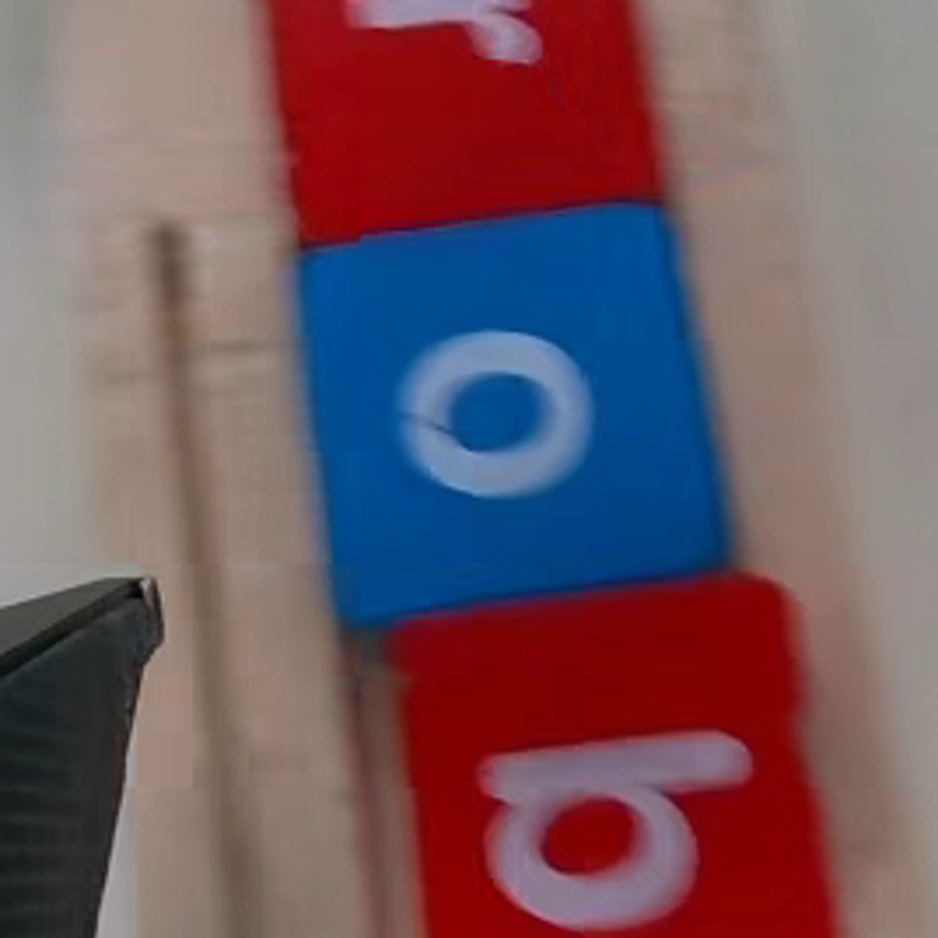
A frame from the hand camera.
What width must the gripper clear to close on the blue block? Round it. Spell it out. three centimetres
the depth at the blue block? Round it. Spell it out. eleven centimetres
